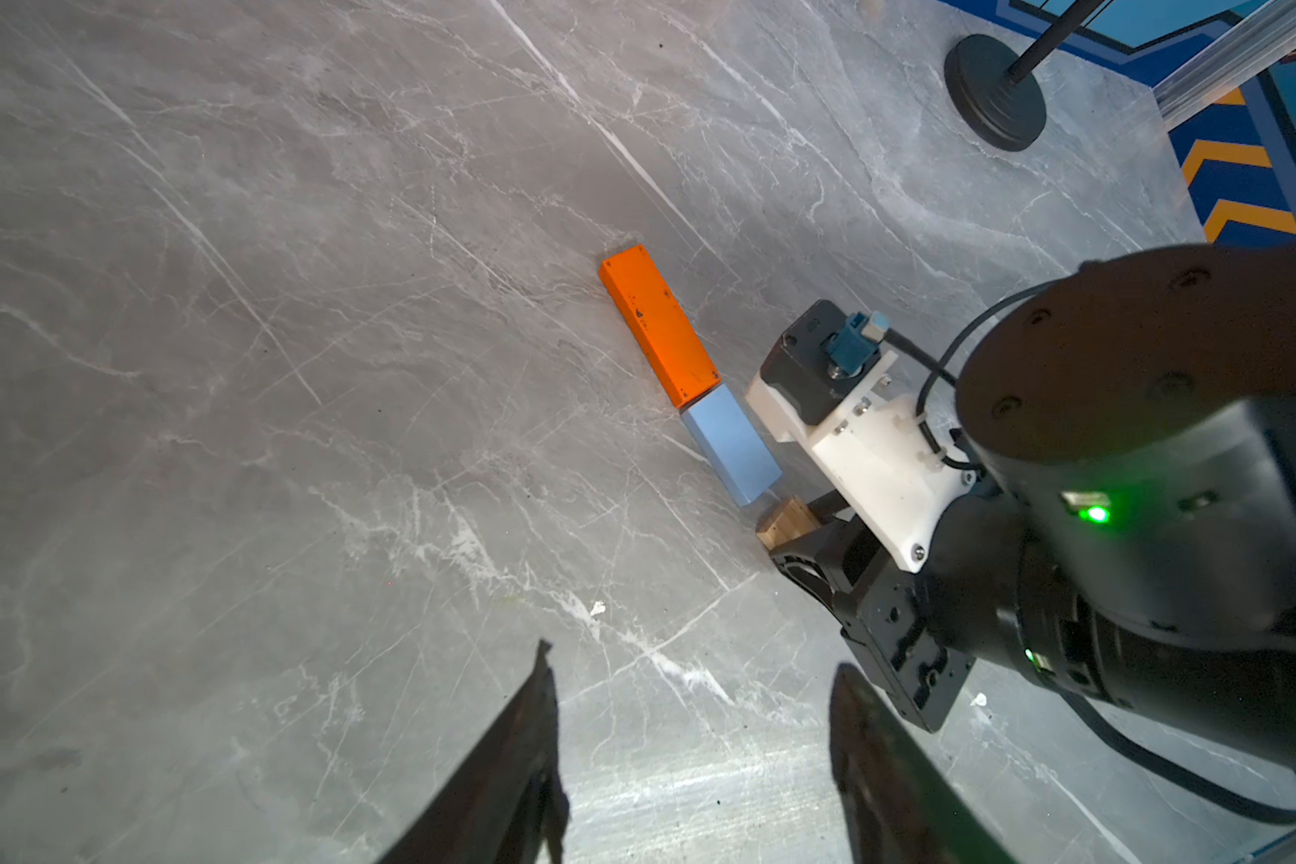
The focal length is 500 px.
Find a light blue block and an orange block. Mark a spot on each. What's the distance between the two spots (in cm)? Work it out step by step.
Light blue block: at (716, 422), depth ≈ 28.2 cm
Orange block: at (681, 363), depth ≈ 28.4 cm
Gap across the image ≈ 3.7 cm
Depth gap = 28.4 - 28.2 = 0.2 cm
Distance = √(gap across the image² + depth gap²) = √(3.7² + 0.2²) = 3.7 cm
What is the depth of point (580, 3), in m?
0.343
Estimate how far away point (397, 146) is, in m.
0.272
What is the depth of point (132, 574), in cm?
19.3
